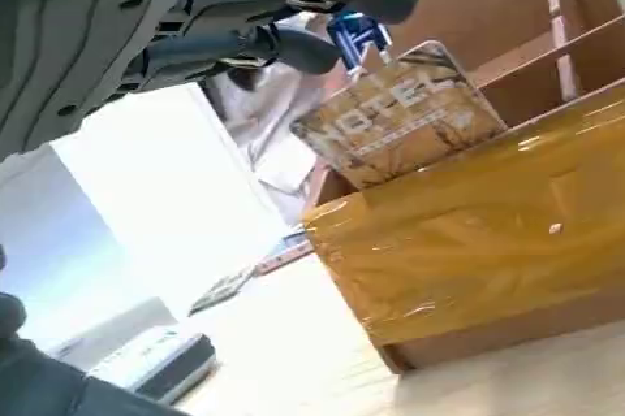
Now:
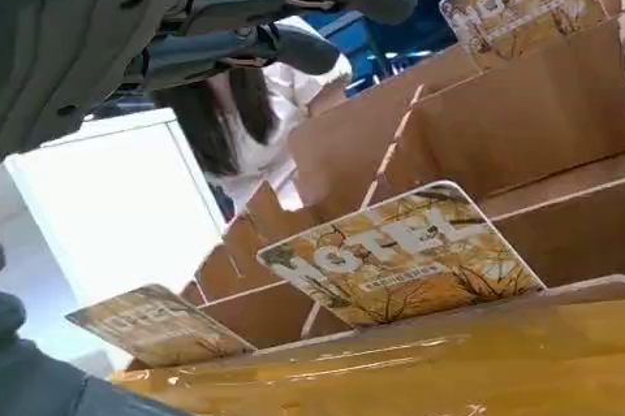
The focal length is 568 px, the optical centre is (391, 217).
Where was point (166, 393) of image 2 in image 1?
[390, 205]
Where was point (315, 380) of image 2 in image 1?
[603, 130]
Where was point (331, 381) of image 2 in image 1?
[622, 127]
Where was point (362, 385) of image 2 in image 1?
out of view
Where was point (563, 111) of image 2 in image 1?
out of view
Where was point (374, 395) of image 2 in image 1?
out of view
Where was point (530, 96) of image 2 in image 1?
out of view
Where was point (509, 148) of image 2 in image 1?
out of view
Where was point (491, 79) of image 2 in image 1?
out of view
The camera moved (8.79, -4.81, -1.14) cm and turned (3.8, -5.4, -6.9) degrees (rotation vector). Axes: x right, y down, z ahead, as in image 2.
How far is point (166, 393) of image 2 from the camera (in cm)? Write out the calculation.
Same point in image 1: (390, 205)
Lens distortion: small
With the camera's turn undone = (390, 205) rotated by (-3.8, 5.4, 6.9) degrees = (443, 246)
Parallax in x = 443 - 166 = 277 px
Pixels from centre = 443 - 391 = 52 px
Depth = (focal length * move right - pixels from centre * move ahead) / parallax = (568 * 8.79 - 52 * (-1.14)) / 277 = (4992.72 - (-59.28)) / 277 = 5052 / 277 = 18.2 cm
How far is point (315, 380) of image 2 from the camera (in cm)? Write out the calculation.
Same point in image 1: (603, 130)
Lens distortion: small
With the camera's turn undone = (603, 130) rotated by (-3.8, 5.4, 6.9) degrees = (672, 196)
Parallax in x = 672 - 315 = 357 px
Pixels from centre = 672 - 391 = 281 px
Depth = (focal length * move right - pixels from centre * move ahead) / parallax = (568 * 8.79 - 281 * (-1.14)) / 357 = (4992.72 - (-320.34)) / 357 = 5313.06 / 357 = 14.9 cm
